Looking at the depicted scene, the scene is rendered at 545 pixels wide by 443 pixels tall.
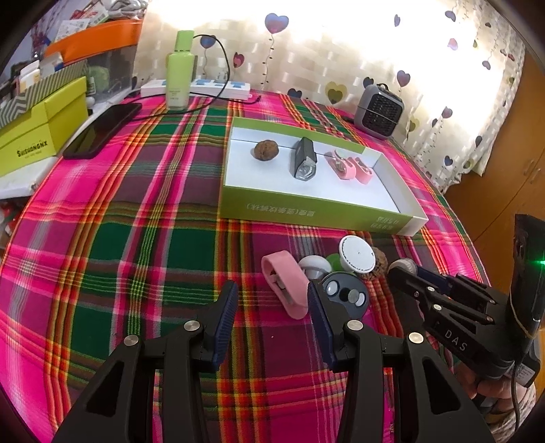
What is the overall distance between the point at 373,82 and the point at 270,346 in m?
0.724

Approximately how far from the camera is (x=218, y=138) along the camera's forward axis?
26.0 centimetres

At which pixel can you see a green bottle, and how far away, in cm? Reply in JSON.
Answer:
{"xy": [180, 70], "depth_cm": 24.7}

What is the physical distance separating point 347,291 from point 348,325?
0.072 meters

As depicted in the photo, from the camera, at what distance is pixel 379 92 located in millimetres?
367

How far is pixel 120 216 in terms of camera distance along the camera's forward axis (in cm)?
15.3

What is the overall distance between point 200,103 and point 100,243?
33.6 centimetres

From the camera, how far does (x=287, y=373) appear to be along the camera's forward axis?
115mm

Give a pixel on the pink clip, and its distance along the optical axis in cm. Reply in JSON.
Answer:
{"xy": [284, 283], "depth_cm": 13.2}

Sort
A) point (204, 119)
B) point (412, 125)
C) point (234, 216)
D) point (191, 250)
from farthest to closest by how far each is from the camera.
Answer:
point (412, 125) → point (204, 119) → point (234, 216) → point (191, 250)

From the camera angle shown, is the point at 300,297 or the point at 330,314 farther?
the point at 300,297

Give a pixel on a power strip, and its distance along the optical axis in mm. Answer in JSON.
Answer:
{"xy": [204, 89], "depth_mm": 355}

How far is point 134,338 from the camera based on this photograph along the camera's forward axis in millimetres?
62

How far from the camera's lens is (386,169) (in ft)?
0.936

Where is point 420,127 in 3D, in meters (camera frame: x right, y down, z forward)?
(0.574, -0.404, 0.585)

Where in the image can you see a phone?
(102, 131)

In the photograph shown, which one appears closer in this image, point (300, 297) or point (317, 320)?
point (317, 320)

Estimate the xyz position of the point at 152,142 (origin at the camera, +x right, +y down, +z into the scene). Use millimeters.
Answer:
(-159, -118, 228)

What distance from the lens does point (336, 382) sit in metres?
0.115

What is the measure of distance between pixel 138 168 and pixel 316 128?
0.320 meters

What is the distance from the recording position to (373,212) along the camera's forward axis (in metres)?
0.187
